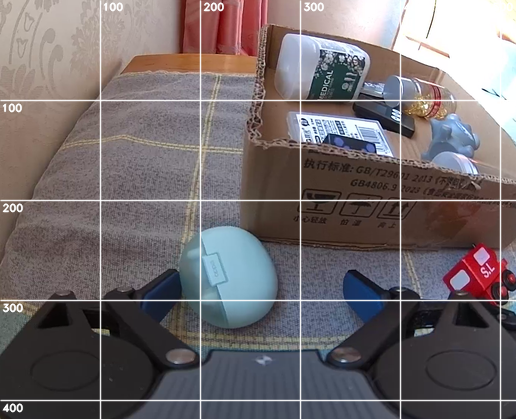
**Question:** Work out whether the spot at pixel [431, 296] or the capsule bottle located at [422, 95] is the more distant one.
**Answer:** capsule bottle located at [422, 95]

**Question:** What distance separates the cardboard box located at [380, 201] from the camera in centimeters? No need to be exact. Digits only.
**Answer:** 14

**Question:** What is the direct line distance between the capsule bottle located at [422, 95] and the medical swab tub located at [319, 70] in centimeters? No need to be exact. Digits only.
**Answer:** 13

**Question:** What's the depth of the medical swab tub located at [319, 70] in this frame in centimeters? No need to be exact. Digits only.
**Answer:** 23

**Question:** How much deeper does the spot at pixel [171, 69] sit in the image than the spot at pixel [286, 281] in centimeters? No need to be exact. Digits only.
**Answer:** 16

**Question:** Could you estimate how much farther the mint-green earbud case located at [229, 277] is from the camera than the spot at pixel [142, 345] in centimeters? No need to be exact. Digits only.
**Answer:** 6

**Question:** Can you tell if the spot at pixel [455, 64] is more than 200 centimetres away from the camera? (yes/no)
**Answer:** no

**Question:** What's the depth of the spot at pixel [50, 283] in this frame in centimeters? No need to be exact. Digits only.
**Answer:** 14

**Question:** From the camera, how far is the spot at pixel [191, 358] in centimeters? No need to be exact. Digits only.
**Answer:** 6

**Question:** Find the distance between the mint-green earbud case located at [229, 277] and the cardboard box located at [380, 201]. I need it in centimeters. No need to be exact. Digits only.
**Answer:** 9

